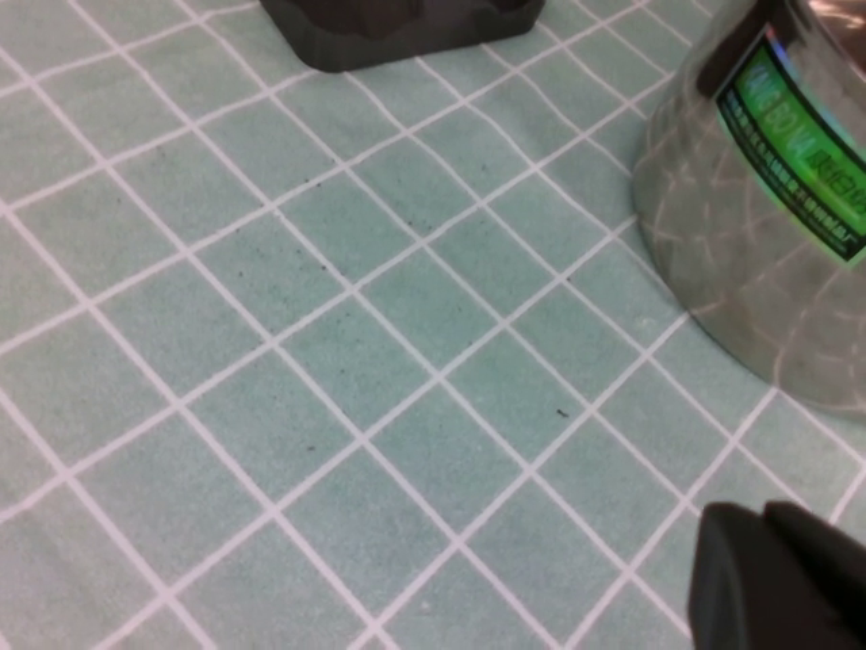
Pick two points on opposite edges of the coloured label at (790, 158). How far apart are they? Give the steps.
Real size ≈ 3.0 cm
Edge pixels: (762, 179), (832, 129)
Apparent size = √((832 - 762)² + (179 - 129)²) = 86 px
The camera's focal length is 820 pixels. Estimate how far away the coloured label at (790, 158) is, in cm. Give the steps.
Depth = focal length · real size / apparent size = 820 · 3.0 / 86 = 28.6 cm
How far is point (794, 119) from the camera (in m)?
0.280
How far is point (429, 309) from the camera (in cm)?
31.4
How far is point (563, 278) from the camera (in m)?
0.342
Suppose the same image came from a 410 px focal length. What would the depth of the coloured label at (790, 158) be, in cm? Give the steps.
Depth = focal length · real size / apparent size = 410 · 3.0 / 86 = 14.3 cm
